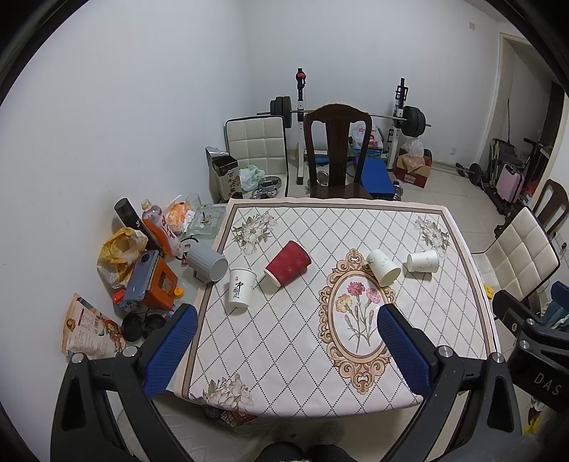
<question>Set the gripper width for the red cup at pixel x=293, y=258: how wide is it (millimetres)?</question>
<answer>77 mm</answer>
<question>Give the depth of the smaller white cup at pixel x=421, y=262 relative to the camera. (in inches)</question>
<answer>21.2 in</answer>
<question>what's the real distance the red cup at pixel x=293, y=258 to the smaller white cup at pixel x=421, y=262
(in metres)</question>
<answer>0.371 m</answer>
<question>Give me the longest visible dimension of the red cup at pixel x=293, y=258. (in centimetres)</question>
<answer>11.5 cm</answer>
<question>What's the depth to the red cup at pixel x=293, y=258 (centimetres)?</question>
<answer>55.9 cm</answer>
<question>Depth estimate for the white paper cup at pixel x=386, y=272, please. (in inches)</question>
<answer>20.3 in</answer>
